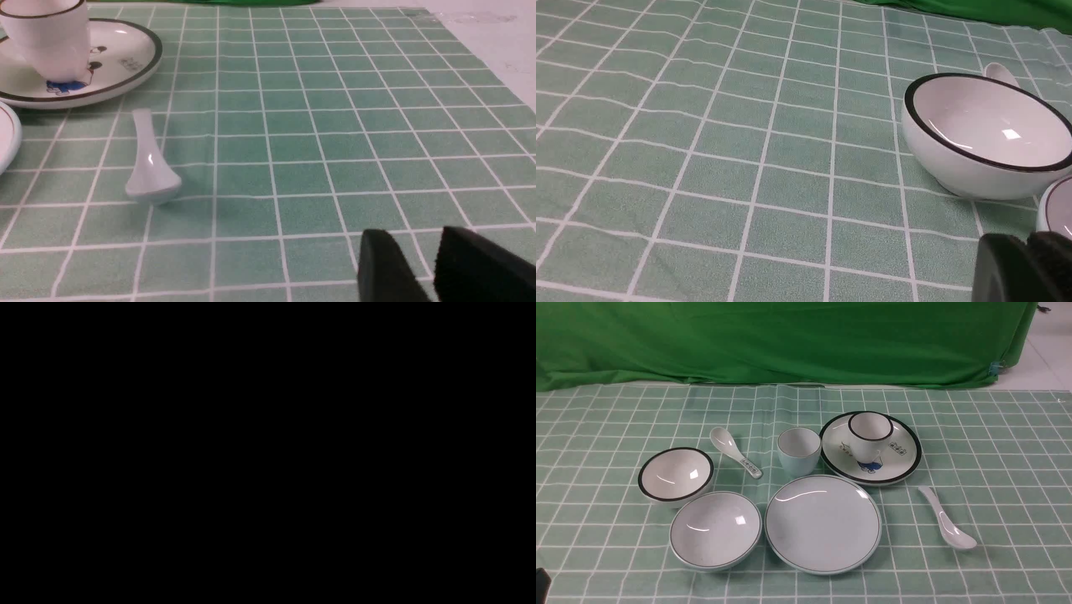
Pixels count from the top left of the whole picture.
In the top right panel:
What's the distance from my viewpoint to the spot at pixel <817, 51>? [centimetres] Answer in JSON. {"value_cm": 49.3}
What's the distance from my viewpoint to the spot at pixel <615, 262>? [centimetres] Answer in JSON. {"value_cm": 27.0}
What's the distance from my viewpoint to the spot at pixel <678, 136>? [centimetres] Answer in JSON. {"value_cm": 35.8}
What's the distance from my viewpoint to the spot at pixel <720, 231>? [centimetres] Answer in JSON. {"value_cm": 29.6}
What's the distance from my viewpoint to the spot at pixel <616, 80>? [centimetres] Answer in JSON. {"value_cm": 40.2}
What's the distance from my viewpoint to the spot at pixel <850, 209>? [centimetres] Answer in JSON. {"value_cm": 32.6}
